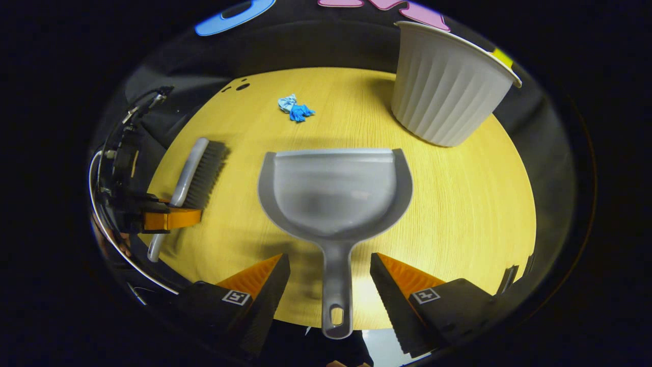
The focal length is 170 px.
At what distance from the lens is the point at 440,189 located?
0.215 metres

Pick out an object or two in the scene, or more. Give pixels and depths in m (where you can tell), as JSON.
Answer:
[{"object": "desktop", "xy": [458, 214], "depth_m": 0.194}, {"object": "dustpan", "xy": [333, 196], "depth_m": 0.217}, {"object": "trash", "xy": [295, 108], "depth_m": 0.273}, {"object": "garbage bin", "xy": [448, 86]}]

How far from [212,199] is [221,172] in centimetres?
5.9

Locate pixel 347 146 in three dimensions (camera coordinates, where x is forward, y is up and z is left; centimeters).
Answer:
(25.8, 7.6, -3.3)

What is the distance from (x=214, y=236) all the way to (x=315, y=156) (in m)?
0.211

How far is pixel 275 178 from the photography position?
229 millimetres

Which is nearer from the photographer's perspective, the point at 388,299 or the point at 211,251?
the point at 388,299

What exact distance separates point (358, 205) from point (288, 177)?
108 mm

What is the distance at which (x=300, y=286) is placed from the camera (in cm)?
16.9

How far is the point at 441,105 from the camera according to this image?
16.8cm

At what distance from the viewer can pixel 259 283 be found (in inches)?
3.48

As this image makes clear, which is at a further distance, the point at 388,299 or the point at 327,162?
the point at 327,162

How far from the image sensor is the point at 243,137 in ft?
0.921

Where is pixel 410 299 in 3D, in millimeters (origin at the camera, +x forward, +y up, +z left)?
(63, -74, -48)

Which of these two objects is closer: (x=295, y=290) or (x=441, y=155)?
(x=295, y=290)

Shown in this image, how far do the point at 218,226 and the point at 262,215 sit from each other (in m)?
0.081

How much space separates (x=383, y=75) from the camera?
0.383 metres

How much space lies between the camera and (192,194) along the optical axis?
0.187m
